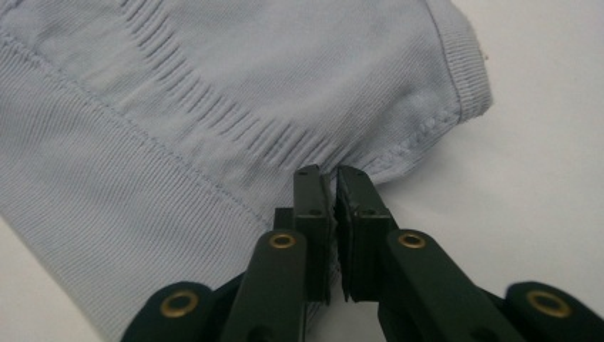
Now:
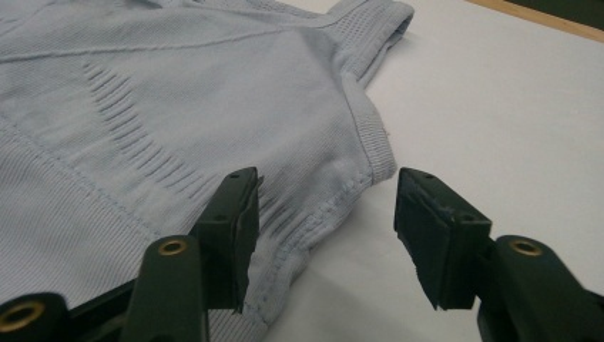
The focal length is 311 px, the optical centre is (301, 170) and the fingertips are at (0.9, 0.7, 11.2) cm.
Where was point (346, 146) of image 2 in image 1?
[428, 75]
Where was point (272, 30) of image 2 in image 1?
out of view
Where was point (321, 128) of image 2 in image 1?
[397, 54]
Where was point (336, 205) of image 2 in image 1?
[411, 149]
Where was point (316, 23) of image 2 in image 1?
out of view
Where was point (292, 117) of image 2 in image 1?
[359, 38]
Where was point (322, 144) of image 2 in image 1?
[398, 76]
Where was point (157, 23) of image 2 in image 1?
out of view
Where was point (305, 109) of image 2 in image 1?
[374, 25]
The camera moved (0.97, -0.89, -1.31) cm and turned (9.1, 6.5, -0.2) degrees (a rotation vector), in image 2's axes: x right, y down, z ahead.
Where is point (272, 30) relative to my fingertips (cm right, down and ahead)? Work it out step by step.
In image 1: out of view, so can't triangulate
Depth by eye ≈ 22.5 cm
Right of the camera = (x − centre x) × depth / focal length = (272 − 301) × 22.5 / 311 = -2.1 cm
Down from the camera = (y − centre y) × depth / focal length = (30 − 170) × 22.5 / 311 = -10.1 cm
From the fingertips = (right, down, depth) − fingertips = (-2.1, -10.1, 22.5) − (0.9, 0.7, 11.2) = (-3.0, -10.8, 11.3) cm
If I closed now, would that point be between the fingertips? no
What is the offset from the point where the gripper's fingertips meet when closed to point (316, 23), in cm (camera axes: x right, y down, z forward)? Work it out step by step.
In image 1: out of view, so can't triangulate
Depth by eye ≈ 24.0 cm
Right of the camera = (x − centre x) × depth / focal length = (316 − 301) × 24.0 / 311 = 1.2 cm
Down from the camera = (y − centre y) × depth / focal length = (23 − 170) × 24.0 / 311 = -11.3 cm
From the fingertips = (right, down, depth) − fingertips = (1.2, -11.3, 24.0) − (0.9, 0.7, 11.2) = (0.3, -12.0, 12.8) cm
If I closed now, would that point be between the fingertips? no
